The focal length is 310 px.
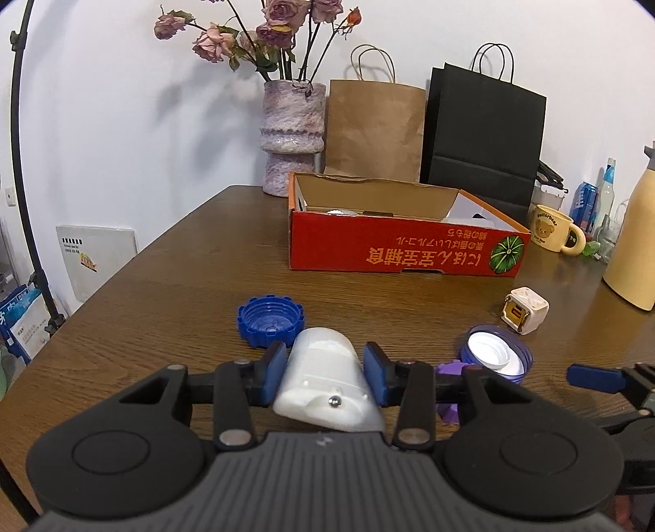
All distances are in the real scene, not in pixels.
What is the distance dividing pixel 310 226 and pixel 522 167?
516mm

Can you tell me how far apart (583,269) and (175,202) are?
3.283 ft

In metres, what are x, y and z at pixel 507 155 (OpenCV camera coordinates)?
(0.378, -0.246, 0.522)

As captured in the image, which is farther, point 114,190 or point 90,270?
point 90,270

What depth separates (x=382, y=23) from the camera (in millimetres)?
505

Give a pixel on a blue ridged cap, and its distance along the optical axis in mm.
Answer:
(270, 322), 243 mm

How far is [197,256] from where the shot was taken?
1.170 feet

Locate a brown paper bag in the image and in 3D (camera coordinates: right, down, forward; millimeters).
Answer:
(375, 126), at (101, -301, 573)

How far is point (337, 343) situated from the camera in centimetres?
14.8

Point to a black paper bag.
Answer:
(486, 138)

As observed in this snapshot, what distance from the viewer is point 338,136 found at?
1.969 ft

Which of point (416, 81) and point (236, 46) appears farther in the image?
point (416, 81)

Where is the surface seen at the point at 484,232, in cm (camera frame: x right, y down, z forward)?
(19.6, -5.0, 34.0)

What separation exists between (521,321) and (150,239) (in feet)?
3.013

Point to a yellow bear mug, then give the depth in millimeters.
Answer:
(554,229), 501 millimeters

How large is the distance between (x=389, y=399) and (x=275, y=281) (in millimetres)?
238

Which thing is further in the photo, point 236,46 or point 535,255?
point 535,255

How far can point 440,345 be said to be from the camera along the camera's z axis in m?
0.252

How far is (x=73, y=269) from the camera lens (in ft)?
2.866

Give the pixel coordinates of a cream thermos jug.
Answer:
(633,241)

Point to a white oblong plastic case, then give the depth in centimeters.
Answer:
(325,378), 12.0 centimeters

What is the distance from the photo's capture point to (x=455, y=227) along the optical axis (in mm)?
333

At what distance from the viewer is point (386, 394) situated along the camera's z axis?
10.0 centimetres
